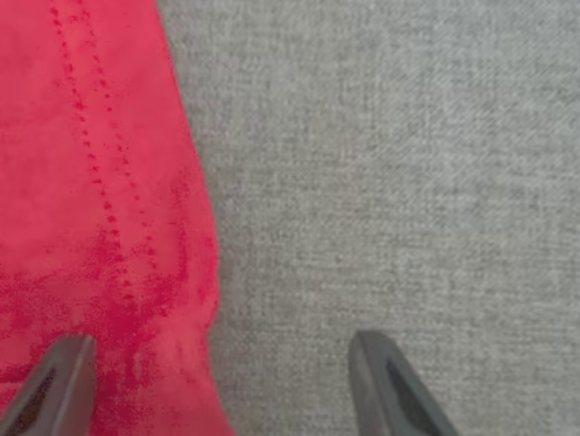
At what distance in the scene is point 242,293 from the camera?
0.112 meters

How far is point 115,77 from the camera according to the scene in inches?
4.86

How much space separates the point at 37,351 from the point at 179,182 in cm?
3.8

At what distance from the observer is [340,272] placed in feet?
0.375

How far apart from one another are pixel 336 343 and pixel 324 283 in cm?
1.0

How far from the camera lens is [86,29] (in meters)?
0.125

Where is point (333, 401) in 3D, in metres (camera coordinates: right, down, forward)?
(0.007, 0.030, 0.108)

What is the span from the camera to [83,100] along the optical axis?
12.1cm

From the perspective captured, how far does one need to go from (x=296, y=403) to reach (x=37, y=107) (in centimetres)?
6.9

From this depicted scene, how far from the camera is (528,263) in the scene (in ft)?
0.383

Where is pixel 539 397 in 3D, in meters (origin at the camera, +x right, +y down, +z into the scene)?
(0.041, 0.030, 0.111)

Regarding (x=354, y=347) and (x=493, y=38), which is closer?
(x=354, y=347)

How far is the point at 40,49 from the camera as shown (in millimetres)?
123

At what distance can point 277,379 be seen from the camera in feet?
0.356

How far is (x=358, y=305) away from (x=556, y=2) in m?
0.067

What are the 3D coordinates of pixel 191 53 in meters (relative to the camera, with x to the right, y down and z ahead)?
(-0.018, -0.029, 0.125)

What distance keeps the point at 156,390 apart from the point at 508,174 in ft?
0.233

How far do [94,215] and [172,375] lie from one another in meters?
0.031

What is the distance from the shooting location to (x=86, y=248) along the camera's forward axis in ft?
0.370
